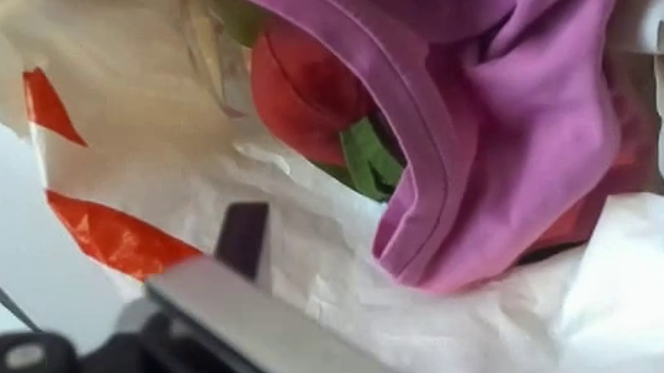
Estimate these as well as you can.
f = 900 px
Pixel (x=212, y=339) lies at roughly 109 mm from the camera.
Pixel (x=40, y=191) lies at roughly 528 mm from the camera.
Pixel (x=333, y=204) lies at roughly 381 mm from the camera.
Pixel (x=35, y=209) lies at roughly 537 mm from the camera.
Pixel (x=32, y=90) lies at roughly 327 mm from the camera.
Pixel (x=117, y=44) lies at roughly 354 mm from the camera.
